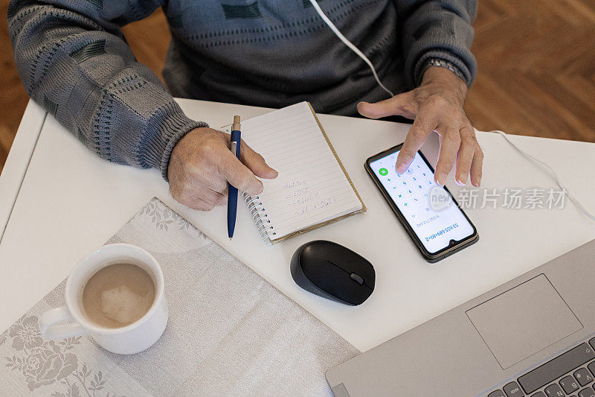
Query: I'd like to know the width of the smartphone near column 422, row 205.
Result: approx. 0.065 m
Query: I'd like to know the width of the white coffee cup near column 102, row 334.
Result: approx. 0.105 m
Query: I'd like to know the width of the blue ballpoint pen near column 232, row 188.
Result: approx. 0.011 m
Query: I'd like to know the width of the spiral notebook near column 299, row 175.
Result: approx. 0.120 m
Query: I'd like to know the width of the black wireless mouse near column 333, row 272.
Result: approx. 0.058 m
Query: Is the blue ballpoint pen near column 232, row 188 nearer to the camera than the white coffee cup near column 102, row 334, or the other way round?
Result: the white coffee cup
